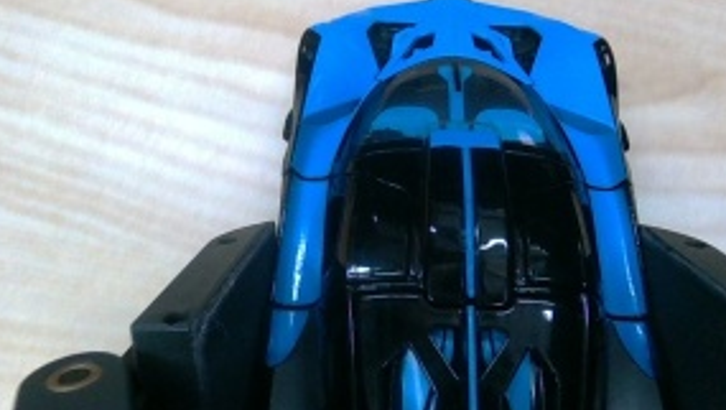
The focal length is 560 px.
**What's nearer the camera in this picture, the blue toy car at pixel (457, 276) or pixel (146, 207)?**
the blue toy car at pixel (457, 276)

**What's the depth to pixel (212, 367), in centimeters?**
6.7 centimeters

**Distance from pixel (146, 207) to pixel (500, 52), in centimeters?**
9.0 centimeters

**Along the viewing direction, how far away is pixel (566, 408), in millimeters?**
73 millimeters

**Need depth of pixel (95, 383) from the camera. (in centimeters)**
6.3 centimeters

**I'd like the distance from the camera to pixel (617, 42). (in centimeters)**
14.6 centimeters

